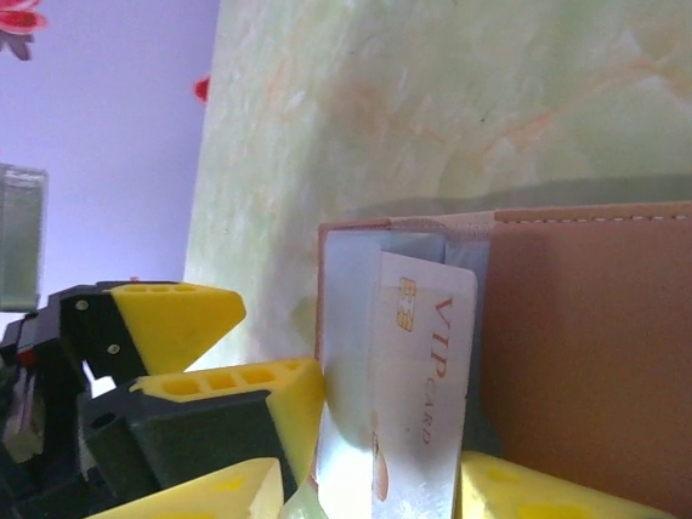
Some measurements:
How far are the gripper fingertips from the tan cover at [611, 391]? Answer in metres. 0.048 metres
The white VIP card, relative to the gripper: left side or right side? Right
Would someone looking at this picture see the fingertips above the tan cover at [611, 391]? No
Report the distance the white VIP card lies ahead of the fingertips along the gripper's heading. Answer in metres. 0.013 metres
